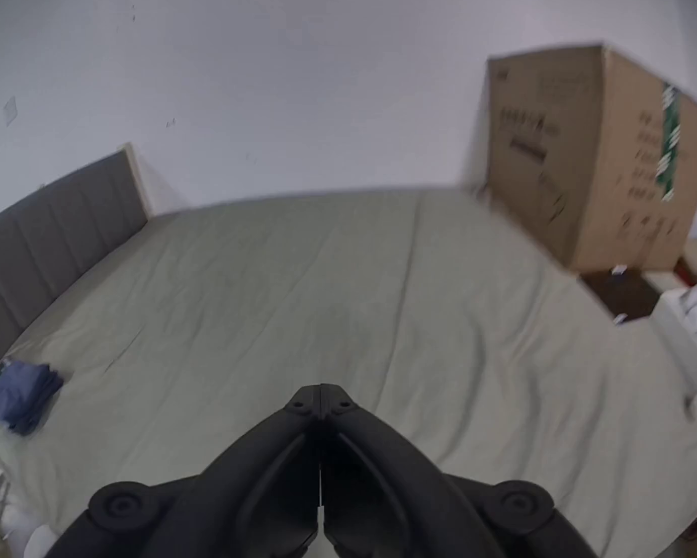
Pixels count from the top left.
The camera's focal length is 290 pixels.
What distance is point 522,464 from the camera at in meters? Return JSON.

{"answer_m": 0.250}

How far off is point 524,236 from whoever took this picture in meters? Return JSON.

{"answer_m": 0.678}

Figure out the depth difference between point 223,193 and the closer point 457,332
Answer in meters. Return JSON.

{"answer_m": 0.658}

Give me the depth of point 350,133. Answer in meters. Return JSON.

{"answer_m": 0.947}

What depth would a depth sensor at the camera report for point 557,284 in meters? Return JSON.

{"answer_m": 0.508}

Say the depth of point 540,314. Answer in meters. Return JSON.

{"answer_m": 0.445}

